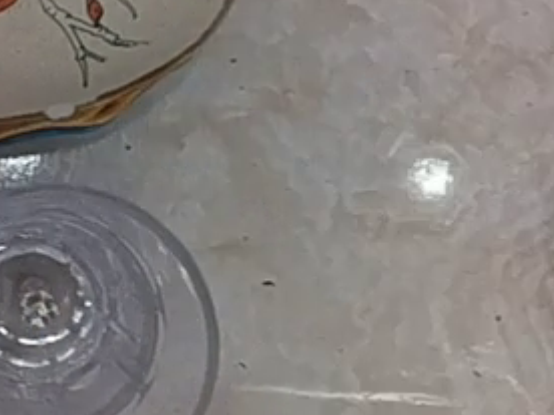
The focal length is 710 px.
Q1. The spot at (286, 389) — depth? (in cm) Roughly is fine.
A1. around 33 cm

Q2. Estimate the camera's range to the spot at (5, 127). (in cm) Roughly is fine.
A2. around 23 cm

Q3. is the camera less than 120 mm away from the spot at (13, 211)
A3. no

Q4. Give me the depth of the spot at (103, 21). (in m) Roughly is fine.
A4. around 0.26 m

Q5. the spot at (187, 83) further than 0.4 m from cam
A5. no

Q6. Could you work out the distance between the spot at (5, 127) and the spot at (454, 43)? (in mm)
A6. around 245 mm

